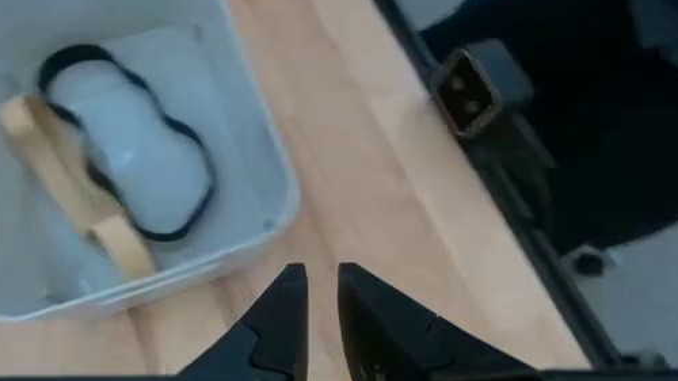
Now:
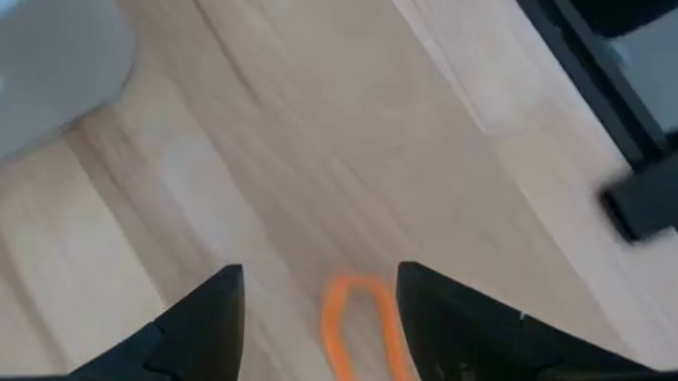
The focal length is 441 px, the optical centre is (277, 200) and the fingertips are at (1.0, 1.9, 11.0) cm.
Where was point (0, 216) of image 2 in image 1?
[157, 331]
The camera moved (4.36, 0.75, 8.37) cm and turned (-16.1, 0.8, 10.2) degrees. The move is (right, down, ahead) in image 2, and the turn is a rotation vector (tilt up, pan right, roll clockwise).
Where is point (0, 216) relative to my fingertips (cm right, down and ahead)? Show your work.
Same point in image 1: (157, 331)
Lens distortion: small
With the camera's turn undone = (157, 331) rotated by (16.1, -0.8, -10.2) degrees = (170, 223)
Disparity in x = 170 - 0 = 170 px
Pixels from centre = 170 - 277 = -107 px
Depth = (focal length * move right - pixels from centre * move ahead) / disparity = (441 * 4.36 - (-107) * 8.37) / 170 = (1922.76 - (-895.59)) / 170 = 2818.35 / 170 = 16.6 cm
Right of the camera = (x - centre x) * depth / focal length = (0 - 277) * 16.6 / 441 = -10.4 cm
Down from the camera = (y - centre y) * depth / focal length = (216 - 200) * 16.6 / 441 = 0.6 cm
Offset = (right, down, depth) - fingertips = (-10.4, 0.6, 16.6) - (1.0, 1.9, 11.0) = (-11.4, -1.3, 5.6) cm
Would closing now pinch that exact spot? no
